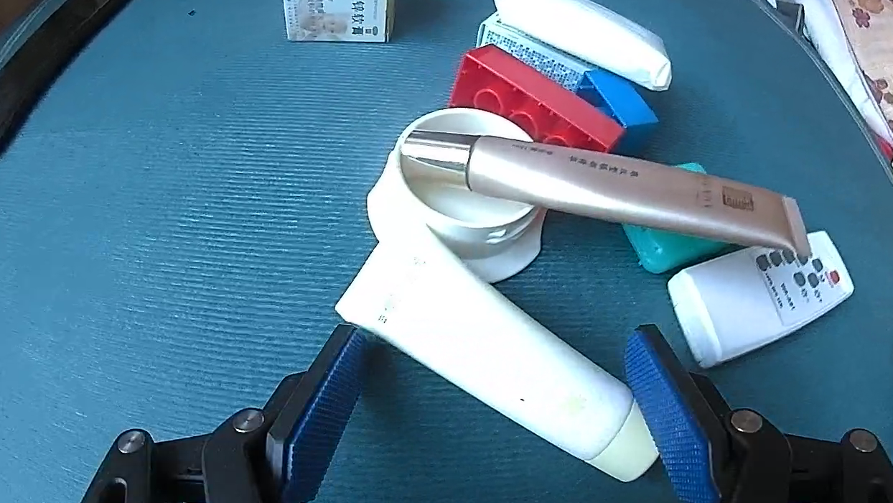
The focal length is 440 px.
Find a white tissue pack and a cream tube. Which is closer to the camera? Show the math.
White tissue pack: at (566, 20), depth ~ 16.6 cm
Cream tube: at (410, 293), depth ~ 11.6 cm
Compare the depths: 11.6 < 16.6
Answer: cream tube
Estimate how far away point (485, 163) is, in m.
0.132
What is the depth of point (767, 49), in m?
0.318
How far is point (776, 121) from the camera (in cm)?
24.9
